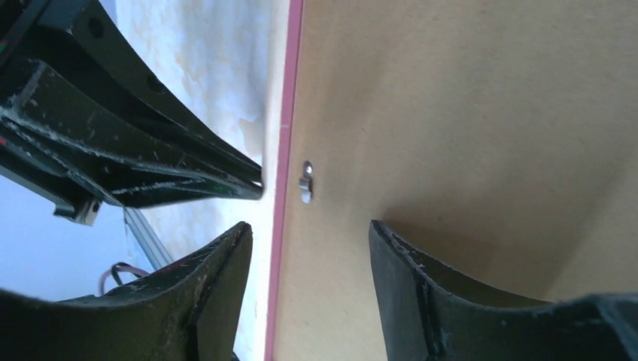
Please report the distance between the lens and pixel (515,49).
10.0 centimeters
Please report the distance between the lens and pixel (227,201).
27.8 centimeters
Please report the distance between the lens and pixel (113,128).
13.5 centimeters
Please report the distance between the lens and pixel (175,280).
8.0 centimeters
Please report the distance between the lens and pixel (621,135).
8.6 centimeters
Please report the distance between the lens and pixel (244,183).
18.7 centimeters
